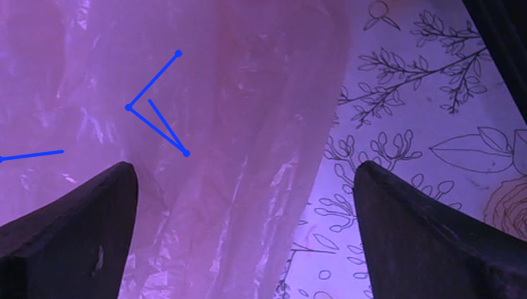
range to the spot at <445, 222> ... 3.7in
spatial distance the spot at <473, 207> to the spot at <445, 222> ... 3.6in
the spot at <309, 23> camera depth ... 6.6in
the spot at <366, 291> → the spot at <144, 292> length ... 4.0in
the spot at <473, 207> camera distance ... 6.9in
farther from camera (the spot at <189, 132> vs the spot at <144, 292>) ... the spot at <144, 292>
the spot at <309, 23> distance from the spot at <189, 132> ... 2.6in
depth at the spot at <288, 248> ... 8.6in
